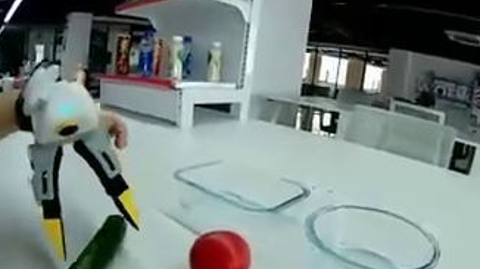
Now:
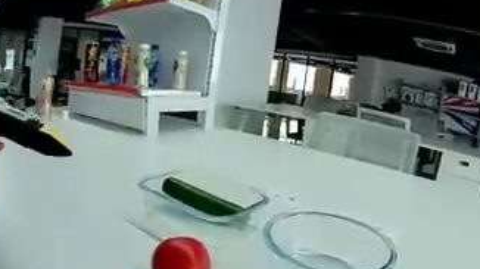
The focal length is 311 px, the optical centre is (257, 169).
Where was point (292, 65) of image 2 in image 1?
[324, 58]
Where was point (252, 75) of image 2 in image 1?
[285, 68]
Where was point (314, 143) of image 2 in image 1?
[350, 136]
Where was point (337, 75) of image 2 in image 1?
[370, 68]
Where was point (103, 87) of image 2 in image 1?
[136, 79]
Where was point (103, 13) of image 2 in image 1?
[134, 6]
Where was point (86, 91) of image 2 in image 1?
[118, 84]
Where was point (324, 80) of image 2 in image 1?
[357, 73]
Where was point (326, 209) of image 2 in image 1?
[364, 203]
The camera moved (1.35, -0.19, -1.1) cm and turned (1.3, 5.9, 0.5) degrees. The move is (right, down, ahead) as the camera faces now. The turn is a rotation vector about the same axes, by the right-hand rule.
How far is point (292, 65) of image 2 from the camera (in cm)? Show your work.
Match in image 1: (324, 58)
Lens distortion: too large to triangulate
Depth by eye ~ 579.4 cm
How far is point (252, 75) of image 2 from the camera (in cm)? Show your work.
Match in image 1: (285, 68)
Lens distortion: small
Without the rotation = (285, 68) rotated by (-1.3, -5.9, -0.5) degrees = (252, 76)
Parallax in y = 76 - 75 = 1 px, too small to triangulate
Depth by eye ~ 339.0 cm
